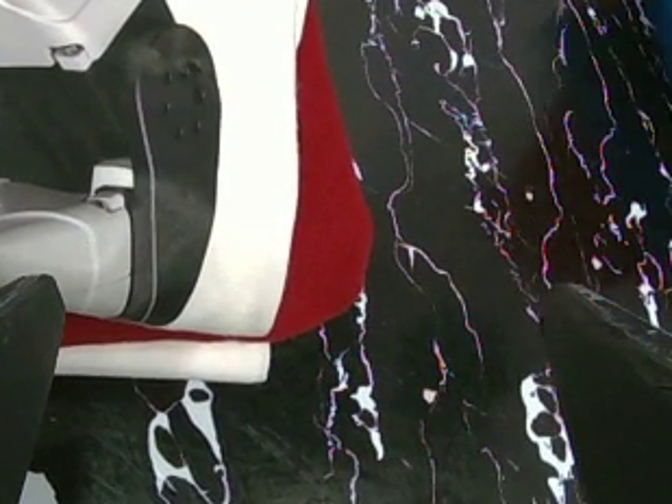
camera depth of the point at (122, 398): 26.2 centimeters.
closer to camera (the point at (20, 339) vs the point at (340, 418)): The point at (20, 339).
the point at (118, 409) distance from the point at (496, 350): 16.7 centimeters.
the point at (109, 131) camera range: 17.2 centimeters.
